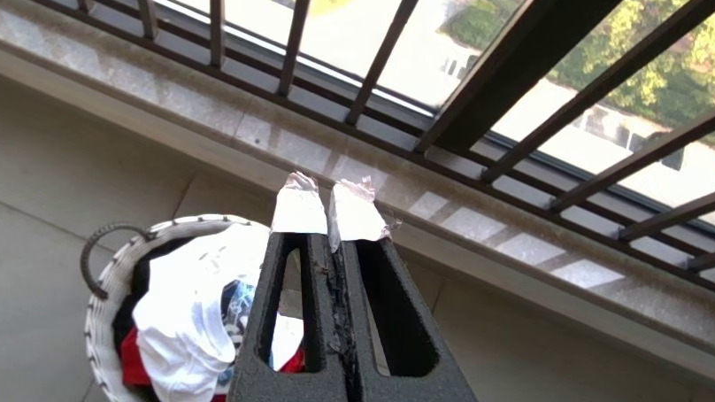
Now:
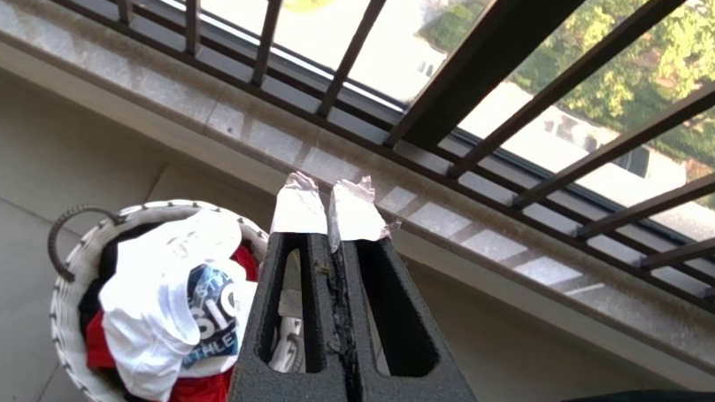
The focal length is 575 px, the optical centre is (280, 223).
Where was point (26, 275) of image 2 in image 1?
[59, 292]
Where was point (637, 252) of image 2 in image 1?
[684, 253]
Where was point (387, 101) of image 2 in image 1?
[417, 106]
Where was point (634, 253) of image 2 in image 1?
[681, 254]
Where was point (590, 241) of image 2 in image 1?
[634, 243]
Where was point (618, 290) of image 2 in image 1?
[664, 293]
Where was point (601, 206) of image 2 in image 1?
[644, 207]
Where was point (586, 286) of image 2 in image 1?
[630, 289]
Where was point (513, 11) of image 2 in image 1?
[549, 12]
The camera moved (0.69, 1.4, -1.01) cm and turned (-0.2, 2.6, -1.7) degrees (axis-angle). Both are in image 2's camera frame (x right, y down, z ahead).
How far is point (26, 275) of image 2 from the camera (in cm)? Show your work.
Match in image 1: (59, 292)
Lens distortion: small
With the camera's turn undone = (59, 292) rotated by (0.2, -2.6, 1.7) degrees = (27, 284)
Parallax in y = 284 - 275 = 9 px, too small to triangulate
Depth by eye ≈ 103.1 cm
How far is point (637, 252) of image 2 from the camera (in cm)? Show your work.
Match in image 1: (684, 253)
Lens distortion: small
With the camera's turn undone = (684, 253) rotated by (0.2, -2.6, 1.7) degrees = (645, 261)
Parallax in y = 261 - 252 = 9 px, too small to triangulate
Depth by eye ≈ 90.2 cm
